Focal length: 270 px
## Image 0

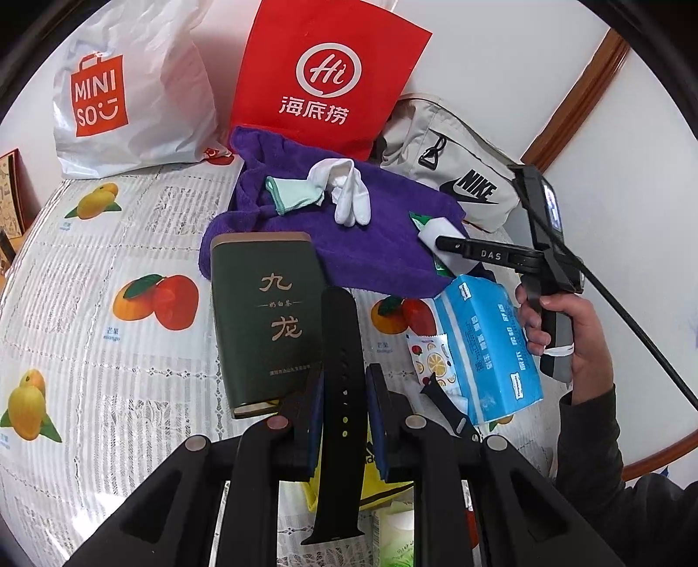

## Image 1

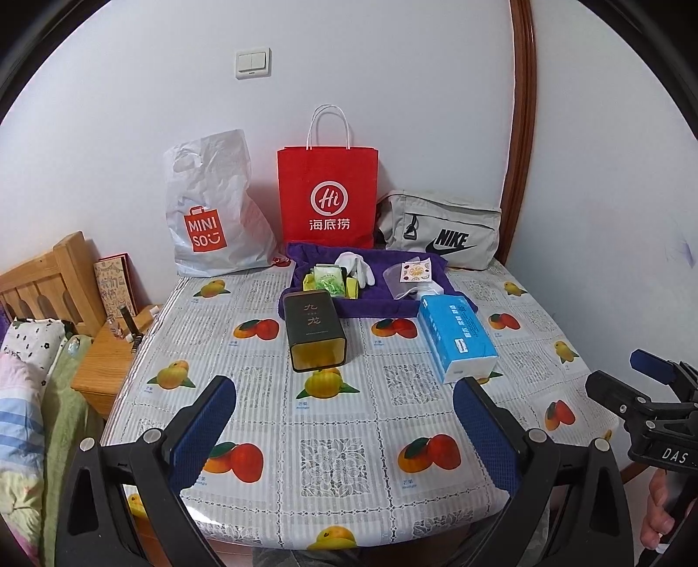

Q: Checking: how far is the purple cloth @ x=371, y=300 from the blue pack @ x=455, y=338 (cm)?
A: Somewhere around 16.9 cm.
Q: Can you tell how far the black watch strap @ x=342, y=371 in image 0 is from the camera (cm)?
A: Close to 11.1 cm.
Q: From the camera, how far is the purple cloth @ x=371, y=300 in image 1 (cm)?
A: It's 48.3 cm away.
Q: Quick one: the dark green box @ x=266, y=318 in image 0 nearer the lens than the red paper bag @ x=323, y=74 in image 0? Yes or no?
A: yes
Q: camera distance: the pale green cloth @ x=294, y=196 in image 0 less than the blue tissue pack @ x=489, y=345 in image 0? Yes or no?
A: no
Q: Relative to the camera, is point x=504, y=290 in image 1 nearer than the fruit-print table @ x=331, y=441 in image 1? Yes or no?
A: no
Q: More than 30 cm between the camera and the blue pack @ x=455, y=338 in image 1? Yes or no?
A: yes
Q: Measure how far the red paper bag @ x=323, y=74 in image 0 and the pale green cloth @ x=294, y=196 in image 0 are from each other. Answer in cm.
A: The distance is about 18.1 cm.
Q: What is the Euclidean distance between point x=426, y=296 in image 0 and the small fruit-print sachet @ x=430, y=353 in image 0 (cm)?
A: Around 7.5 cm, point to point.
